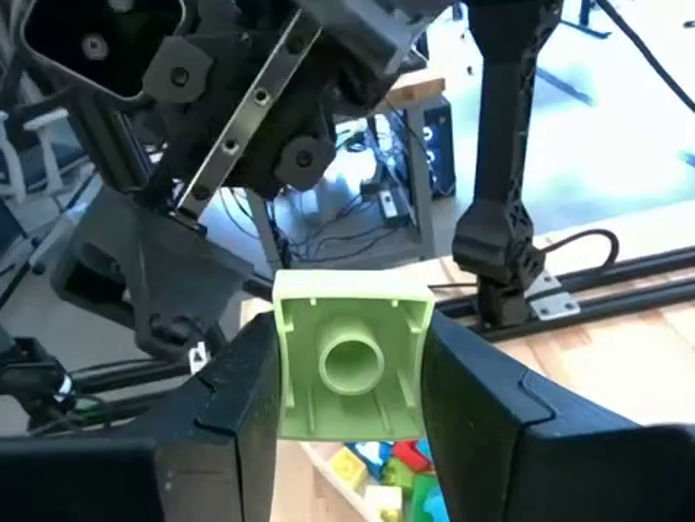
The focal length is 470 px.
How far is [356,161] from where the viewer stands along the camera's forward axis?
245.2 centimetres

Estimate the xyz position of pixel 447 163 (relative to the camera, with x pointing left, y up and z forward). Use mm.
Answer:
(-450, 446, 2209)

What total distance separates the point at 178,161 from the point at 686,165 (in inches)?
108.22

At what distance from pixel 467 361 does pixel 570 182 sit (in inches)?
101.99

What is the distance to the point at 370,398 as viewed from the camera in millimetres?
102

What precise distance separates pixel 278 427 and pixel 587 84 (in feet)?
12.455

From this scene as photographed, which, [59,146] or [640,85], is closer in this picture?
[59,146]

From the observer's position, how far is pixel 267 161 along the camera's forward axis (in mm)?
186

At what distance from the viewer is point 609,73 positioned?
3378 millimetres

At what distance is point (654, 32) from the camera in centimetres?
372.6

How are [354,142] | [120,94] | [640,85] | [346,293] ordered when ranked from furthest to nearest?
1. [640,85]
2. [354,142]
3. [120,94]
4. [346,293]

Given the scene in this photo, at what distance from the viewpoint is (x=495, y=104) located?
468mm

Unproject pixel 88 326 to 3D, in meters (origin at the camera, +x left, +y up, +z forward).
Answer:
(1.199, -0.304, 2.104)

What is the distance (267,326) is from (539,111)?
3.412m

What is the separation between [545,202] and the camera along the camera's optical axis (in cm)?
231.1

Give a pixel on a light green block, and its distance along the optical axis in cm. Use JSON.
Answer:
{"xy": [348, 360], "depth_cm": 10.0}

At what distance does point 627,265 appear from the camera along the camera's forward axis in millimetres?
649

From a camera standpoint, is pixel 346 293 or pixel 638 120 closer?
pixel 346 293
